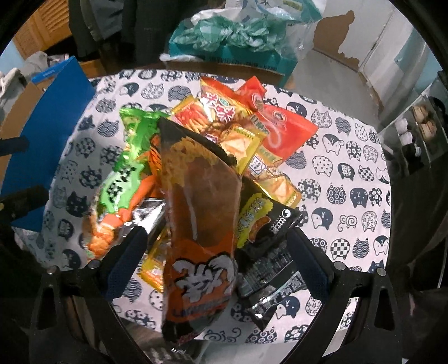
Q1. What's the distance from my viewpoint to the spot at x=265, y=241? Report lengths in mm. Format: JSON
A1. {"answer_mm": 174}

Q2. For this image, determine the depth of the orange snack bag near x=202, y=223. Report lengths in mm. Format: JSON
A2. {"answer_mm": 99}

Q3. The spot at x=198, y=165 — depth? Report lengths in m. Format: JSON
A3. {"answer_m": 0.103}

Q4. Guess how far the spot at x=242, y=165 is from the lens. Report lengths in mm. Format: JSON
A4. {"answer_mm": 184}

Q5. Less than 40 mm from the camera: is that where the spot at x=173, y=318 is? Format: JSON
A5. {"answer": false}

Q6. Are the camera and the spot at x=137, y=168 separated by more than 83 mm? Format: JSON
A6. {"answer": true}

